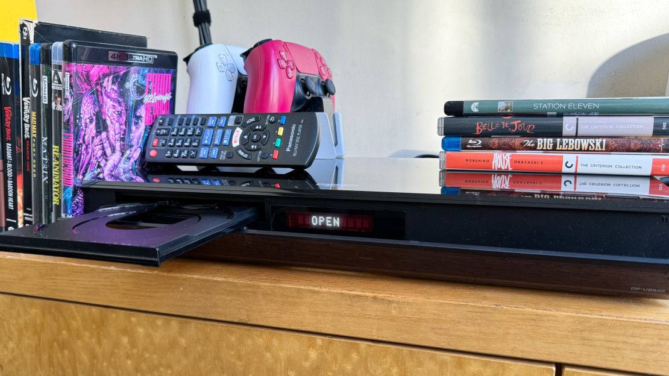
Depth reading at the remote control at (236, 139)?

0.519 m.

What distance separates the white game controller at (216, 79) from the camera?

0.655 m.

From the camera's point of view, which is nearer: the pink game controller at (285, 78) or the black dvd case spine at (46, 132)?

The black dvd case spine.

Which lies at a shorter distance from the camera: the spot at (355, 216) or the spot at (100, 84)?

The spot at (355, 216).

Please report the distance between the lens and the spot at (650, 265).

0.354 m.

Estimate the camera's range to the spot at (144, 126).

0.569 m.

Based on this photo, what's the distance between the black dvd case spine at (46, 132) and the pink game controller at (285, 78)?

0.248 m.

